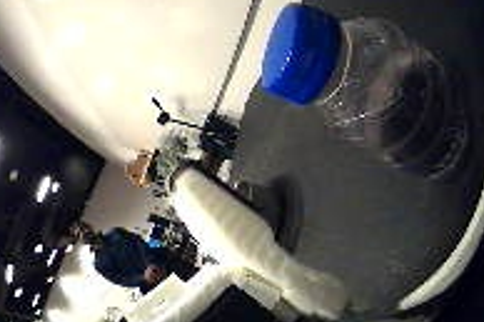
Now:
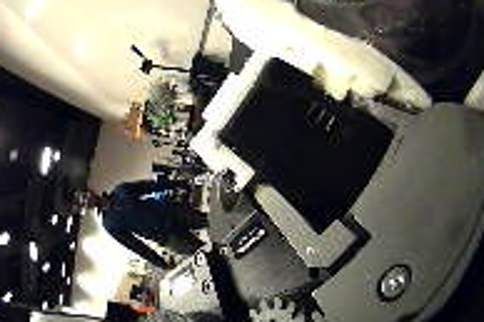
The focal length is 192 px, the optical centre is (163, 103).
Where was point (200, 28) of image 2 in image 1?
[218, 90]
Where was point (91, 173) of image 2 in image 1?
[85, 211]
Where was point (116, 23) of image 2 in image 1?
[141, 74]
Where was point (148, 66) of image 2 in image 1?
[164, 118]
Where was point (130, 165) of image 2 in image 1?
[128, 211]
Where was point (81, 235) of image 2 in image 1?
[60, 272]
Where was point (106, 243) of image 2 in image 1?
[87, 284]
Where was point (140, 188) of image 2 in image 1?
[134, 235]
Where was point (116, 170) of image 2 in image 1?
[112, 213]
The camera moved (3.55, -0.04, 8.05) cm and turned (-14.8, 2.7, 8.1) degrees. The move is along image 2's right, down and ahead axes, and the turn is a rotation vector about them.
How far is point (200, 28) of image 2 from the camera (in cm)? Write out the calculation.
Match in image 1: (218, 90)
Lens distortion: small
Corrected for the turn = (218, 90) rotated by (14.8, -2.7, -8.1) degrees = (205, 31)
Parallax in x = 205 − 200 = 5 px, too small to triangulate
Depth ≈ 94.2 cm
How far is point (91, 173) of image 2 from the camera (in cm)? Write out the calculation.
Match in image 1: (85, 211)
Lens distortion: too large to triangulate
Depth ≈ 639.3 cm
